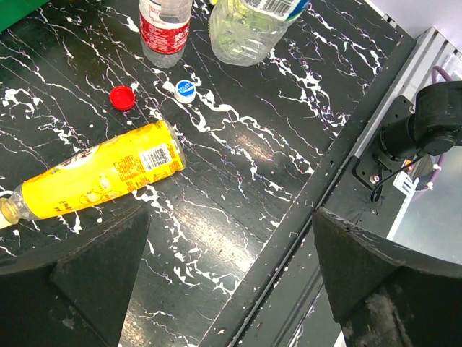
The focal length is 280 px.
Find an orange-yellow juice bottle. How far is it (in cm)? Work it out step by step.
Pixel: (143, 155)
Edges: (77, 155), (98, 204)
Span in pixels = √((98 − 77)² + (204 − 155)²) = 53 px
Real span ≈ 6.0 cm
Distance from the camera = focal length × real span / span in pixels = 280 × 6.0 / 53 = 31.7 cm
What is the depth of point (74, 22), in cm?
39.8
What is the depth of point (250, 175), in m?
0.421
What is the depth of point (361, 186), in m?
0.465
